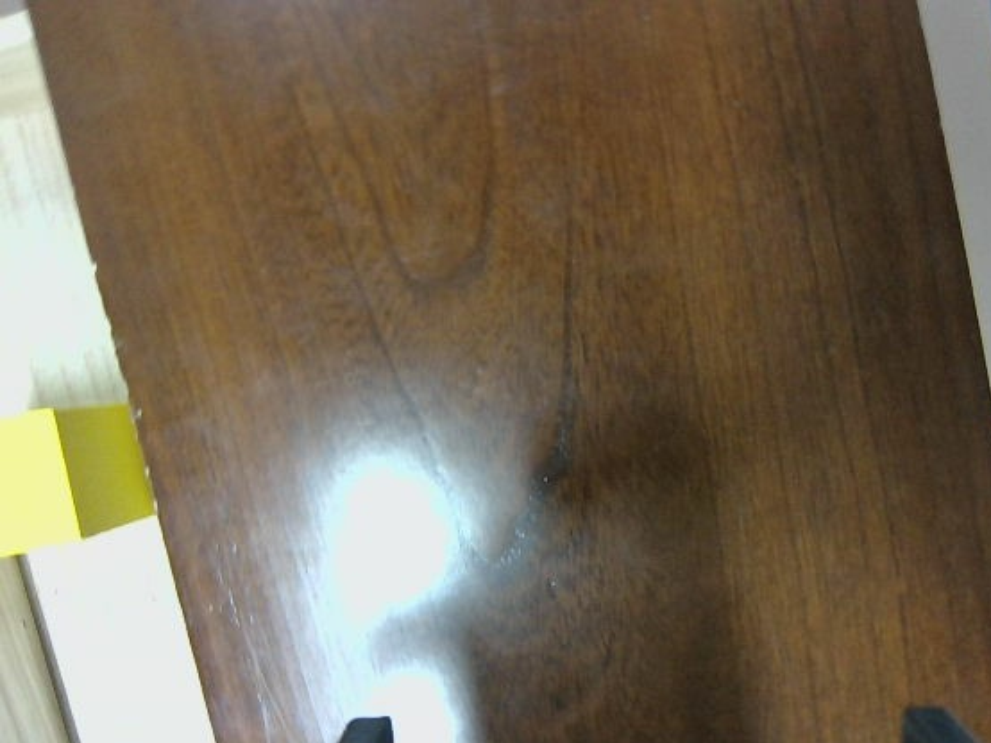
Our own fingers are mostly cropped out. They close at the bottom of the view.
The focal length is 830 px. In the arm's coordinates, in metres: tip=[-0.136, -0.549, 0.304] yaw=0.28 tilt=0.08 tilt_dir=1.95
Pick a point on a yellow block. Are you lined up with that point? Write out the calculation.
Yellow block: at (74, 478)
Going straight down, the gripper lands at: (622, 606)
Gap right in the picture ≈ -0.198 m
Gap up in the picture ≈ 0.040 m
Picture right, in the arm's axes = (cos(yaw), sin(yaw)) = (cos(0.28), sin(0.28)) = (0.961, 0.276)
Picture up, in the arm's axes = (-sin(yaw), cos(yaw)) = (-0.276, 0.961)
Move = gap right * picture right + gap up * picture up = -0.198 * (0.961, 0.276) + 0.040 * (-0.276, 0.961) = (-0.201, -0.016) m
New position = tip + move = (-0.136, -0.549) + (-0.201, -0.016) = (-0.337, -0.565) m
Length of the move = sqrt((-0.201)^2 + (-0.016)^2) = 0.202 m
Lined up (within 0.02 m)? 0.202 >= 0.02, so no
